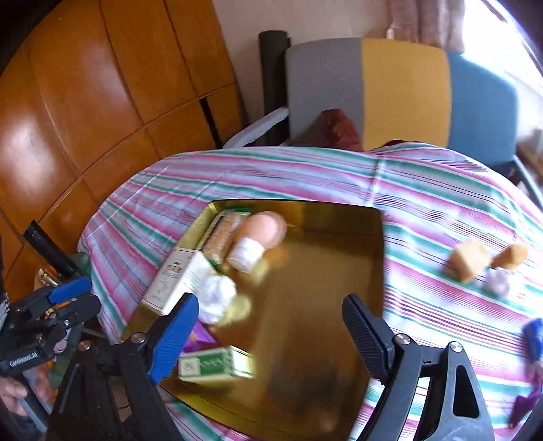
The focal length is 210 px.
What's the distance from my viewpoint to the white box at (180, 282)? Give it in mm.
234
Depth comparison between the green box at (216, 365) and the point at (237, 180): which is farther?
point at (237, 180)
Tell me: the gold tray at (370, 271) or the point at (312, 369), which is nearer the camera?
point at (312, 369)
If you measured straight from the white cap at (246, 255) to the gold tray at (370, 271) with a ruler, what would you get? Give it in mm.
160
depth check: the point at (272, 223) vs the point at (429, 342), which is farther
point at (272, 223)
